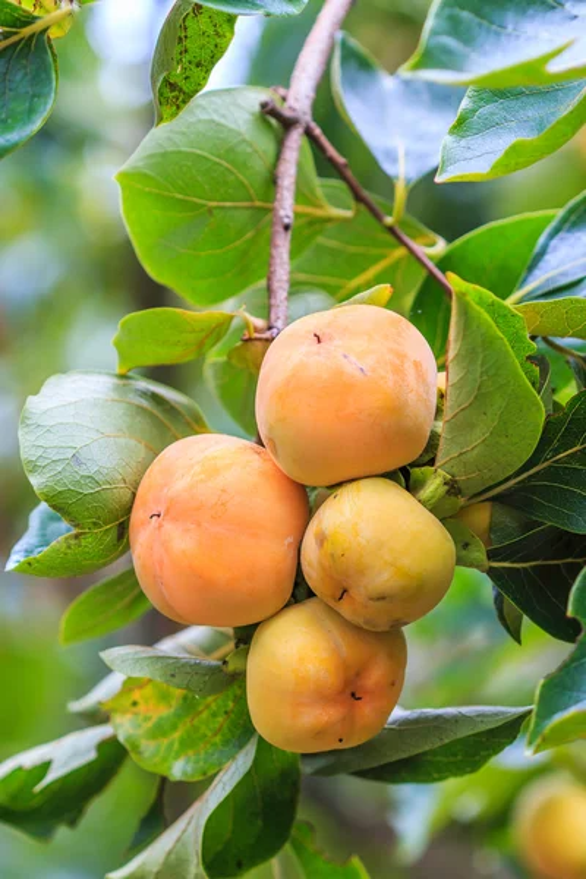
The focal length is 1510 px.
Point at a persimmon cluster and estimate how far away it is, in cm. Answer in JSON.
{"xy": [346, 542], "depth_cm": 50.2}
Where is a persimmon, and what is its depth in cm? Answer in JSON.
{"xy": [217, 532], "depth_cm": 52.9}
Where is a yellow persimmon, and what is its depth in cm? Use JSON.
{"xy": [321, 679], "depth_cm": 51.2}
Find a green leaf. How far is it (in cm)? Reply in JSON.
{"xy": [427, 744], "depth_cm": 59.4}
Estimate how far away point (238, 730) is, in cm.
59.8
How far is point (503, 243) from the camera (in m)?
0.715
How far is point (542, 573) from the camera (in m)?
0.565
